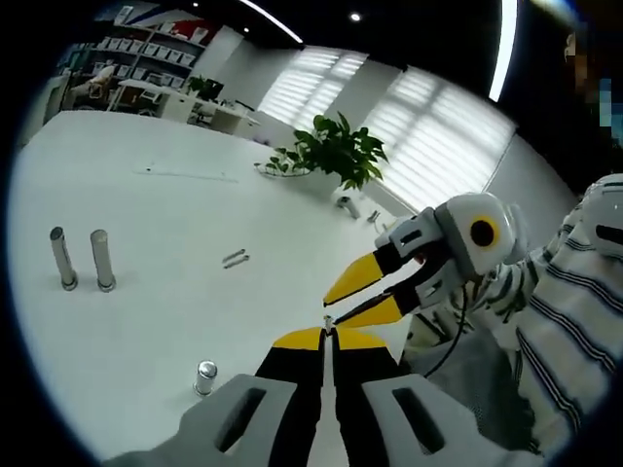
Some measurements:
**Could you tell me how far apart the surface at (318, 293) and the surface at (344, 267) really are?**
5.7 inches

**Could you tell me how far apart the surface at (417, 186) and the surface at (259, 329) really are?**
94.1 inches

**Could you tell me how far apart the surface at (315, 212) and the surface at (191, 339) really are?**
22.3 inches

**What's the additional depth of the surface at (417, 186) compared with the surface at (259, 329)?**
77.5 inches

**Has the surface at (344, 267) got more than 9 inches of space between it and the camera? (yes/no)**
Yes

